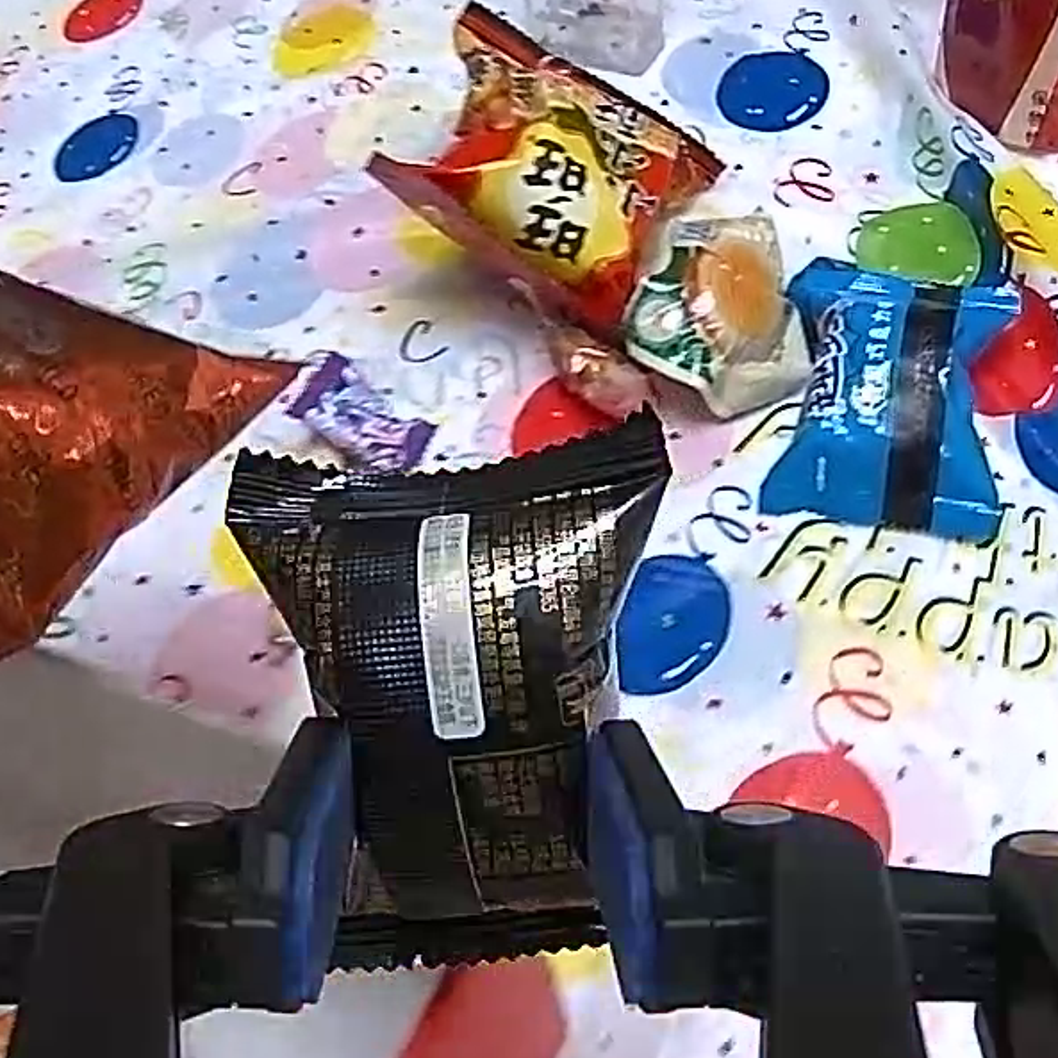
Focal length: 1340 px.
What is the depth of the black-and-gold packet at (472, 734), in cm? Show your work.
Actual size ≈ 5.0 cm
Opposite edges: (446, 471), (490, 910)
Size in the image = √((490 - 446)² + (910 - 471)²) = 441 px
Depth = focal length · actual size / size in the image = 1340 · 5.0 / 441 = 15.2 cm
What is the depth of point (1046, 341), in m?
0.392
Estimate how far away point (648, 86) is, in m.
0.510
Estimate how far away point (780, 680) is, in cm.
34.2
